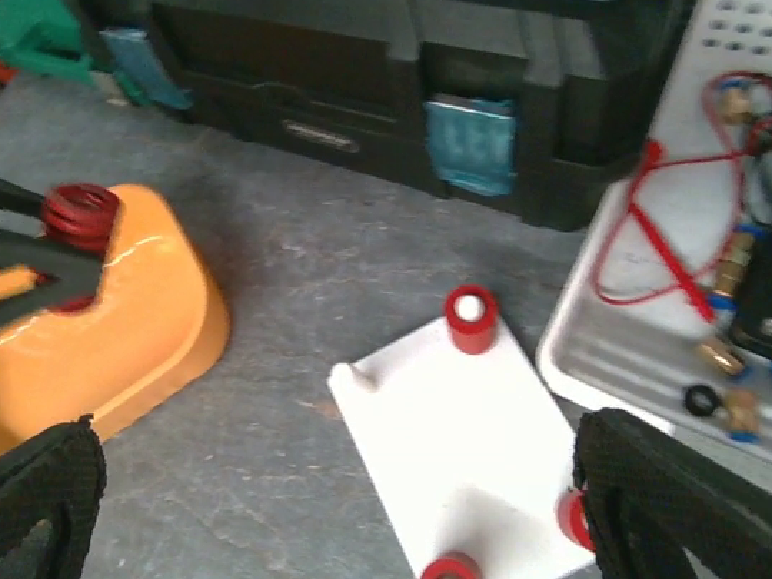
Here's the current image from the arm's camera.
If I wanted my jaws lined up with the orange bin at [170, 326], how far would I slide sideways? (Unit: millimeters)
left by 122 mm
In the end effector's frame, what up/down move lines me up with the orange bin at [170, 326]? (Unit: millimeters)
down by 176 mm
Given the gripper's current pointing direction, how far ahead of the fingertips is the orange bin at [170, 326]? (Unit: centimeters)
29.1 cm
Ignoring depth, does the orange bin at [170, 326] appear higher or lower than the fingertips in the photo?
higher
